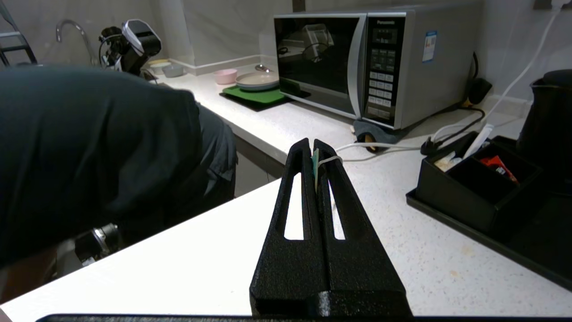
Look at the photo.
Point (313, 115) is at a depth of 34.3 in.
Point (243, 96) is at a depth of 39.6 in.
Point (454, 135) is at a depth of 26.4 in.
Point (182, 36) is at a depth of 56.6 in.
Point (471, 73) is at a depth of 31.3 in.
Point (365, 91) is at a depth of 27.5 in.
